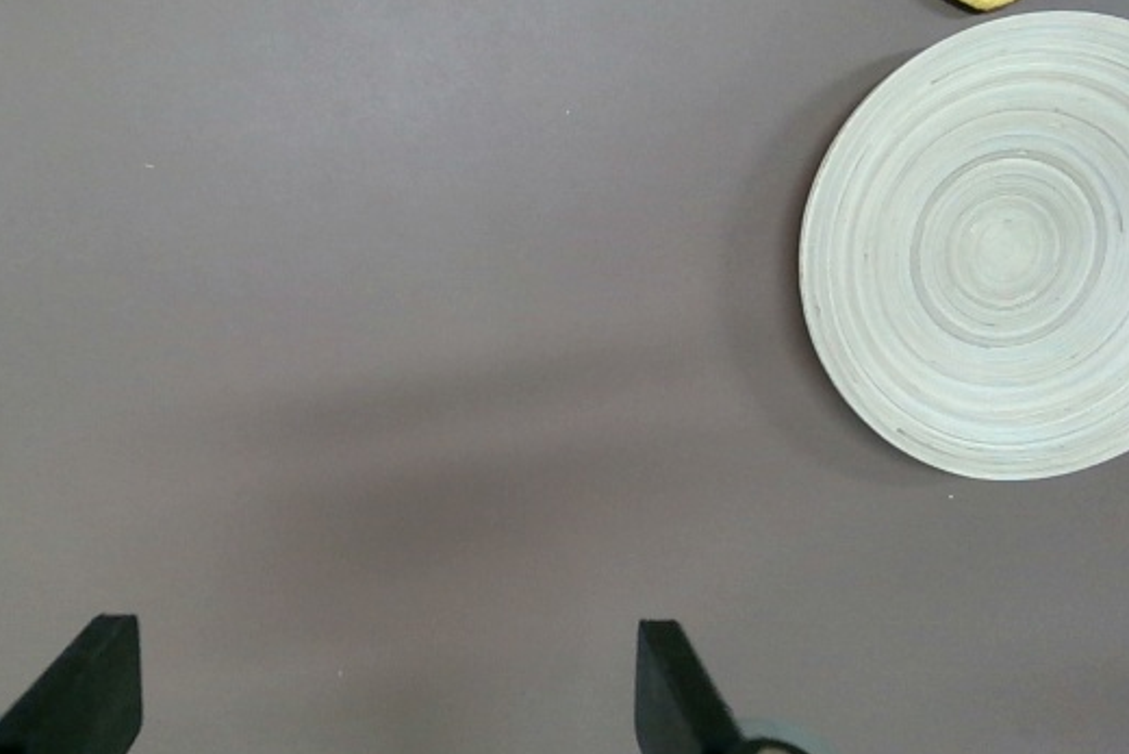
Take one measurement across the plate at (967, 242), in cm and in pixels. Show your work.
Real size ≈ 28.8 cm
Edge pixels: (966, 31), (966, 474)
Size in the image = 474 - 31 = 443 px
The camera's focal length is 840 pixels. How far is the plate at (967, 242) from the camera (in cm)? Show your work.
Depth = focal length * real size / size in the image = 840 * 28.8 / 443 = 54.6 cm
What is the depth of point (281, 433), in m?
0.582
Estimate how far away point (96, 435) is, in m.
0.585
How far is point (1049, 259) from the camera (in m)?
0.554
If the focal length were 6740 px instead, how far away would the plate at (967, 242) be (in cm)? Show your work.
Depth = focal length * real size / size in the image = 6740 * 28.8 / 443 = 438.2 cm
